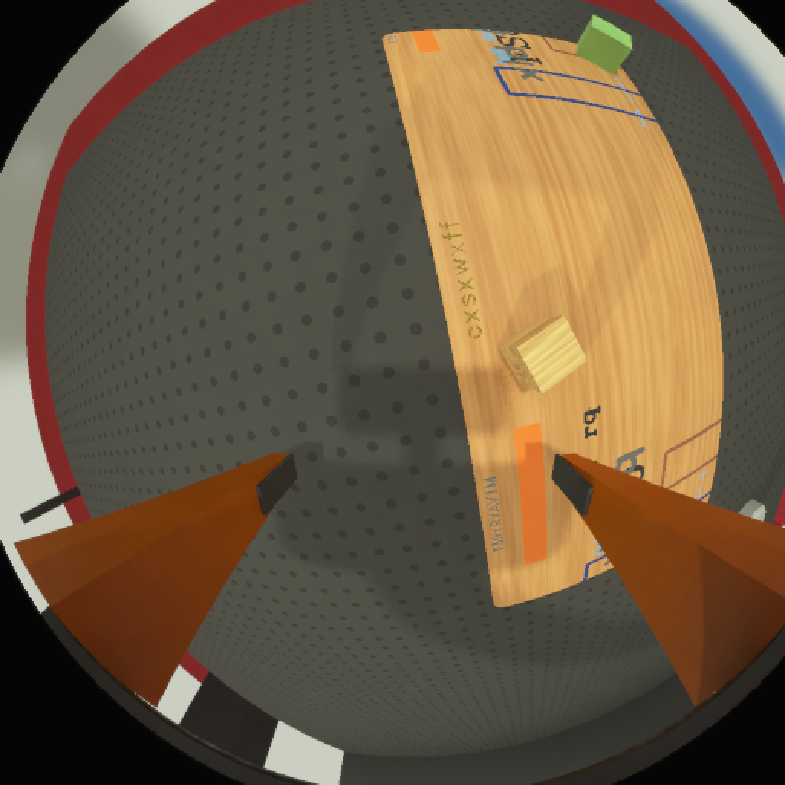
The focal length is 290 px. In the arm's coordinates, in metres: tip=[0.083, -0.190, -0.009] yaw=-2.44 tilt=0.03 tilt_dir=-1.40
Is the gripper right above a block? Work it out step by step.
Block: pixel (543, 352)
Spot straight below the gripper: (423, 438)
Offset right in the picture ≈ 0.045 m
Offset up in the picture ≈ 0.042 m
Picture right, in the arm's axes = (cos(yaw), sin(yaw)) = (cos(-2.44), sin(-2.44)) = (-0.764, -0.645)
Picture up, in the arm's axes = (-sin(yaw), cos(yaw)) = (0.645, -0.764)
Move = offset right · picture right + offset up · picture up = 0.045 · (-0.764, -0.645) + 0.042 · (0.645, -0.764) = (-0.007, -0.061) m
New position = tip + move = (0.083, -0.190) + (-0.007, -0.061) = (0.076, -0.251) m
Length of the move = √((-0.007)² + (-0.061)²) = 0.061 m
Lined up (within 0.02 m)? 0.061 ≥ 0.02, so no
